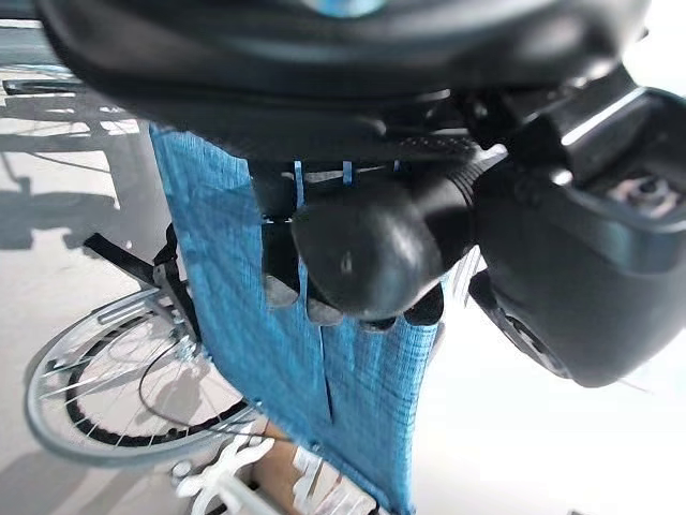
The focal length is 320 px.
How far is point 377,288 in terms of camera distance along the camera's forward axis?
0.278 ft

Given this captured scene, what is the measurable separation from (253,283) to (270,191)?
15.2cm

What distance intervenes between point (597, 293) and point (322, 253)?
0.07 metres

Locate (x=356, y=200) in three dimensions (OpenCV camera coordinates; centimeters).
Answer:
(0.0, -1.7, 8.2)

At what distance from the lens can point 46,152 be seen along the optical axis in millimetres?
637

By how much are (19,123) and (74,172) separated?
11.5 centimetres

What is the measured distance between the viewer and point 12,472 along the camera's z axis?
68.0cm

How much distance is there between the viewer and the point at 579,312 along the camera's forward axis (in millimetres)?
68

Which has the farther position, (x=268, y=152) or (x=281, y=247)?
(x=281, y=247)

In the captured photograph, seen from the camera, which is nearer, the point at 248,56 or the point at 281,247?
the point at 248,56

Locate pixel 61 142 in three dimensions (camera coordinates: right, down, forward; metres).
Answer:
(-0.599, -0.252, 0.652)

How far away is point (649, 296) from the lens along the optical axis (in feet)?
0.20

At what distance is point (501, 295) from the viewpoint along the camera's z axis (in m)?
0.08

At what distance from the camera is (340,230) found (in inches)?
3.39

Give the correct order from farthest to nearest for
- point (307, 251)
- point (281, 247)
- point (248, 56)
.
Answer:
point (281, 247) → point (307, 251) → point (248, 56)

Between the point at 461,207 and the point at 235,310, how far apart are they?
0.26 meters

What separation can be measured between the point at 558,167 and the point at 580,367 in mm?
48

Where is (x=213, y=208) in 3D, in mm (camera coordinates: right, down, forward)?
(-118, -48, 266)

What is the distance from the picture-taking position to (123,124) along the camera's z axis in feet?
2.41

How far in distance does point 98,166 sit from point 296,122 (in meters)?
0.88

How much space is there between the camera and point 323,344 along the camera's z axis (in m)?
0.23

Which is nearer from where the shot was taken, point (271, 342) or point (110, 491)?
point (271, 342)

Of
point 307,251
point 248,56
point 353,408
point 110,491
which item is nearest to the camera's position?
point 248,56
